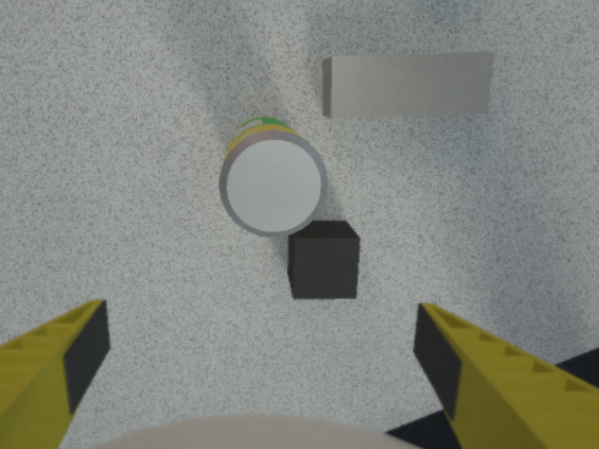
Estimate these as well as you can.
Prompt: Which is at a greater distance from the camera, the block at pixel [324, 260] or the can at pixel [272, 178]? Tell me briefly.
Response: My answer is the block.

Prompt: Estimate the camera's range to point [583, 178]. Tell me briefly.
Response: 38.1cm, roughly.

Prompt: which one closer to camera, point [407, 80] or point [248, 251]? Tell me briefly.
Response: The closer one is point [407, 80].

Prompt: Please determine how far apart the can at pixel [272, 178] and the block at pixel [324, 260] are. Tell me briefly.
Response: Approximately 12.3cm.

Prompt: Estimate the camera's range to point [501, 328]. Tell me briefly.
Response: Roughly 41.2cm from the viewpoint.

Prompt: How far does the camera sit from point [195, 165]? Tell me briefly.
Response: 34.2cm or so.

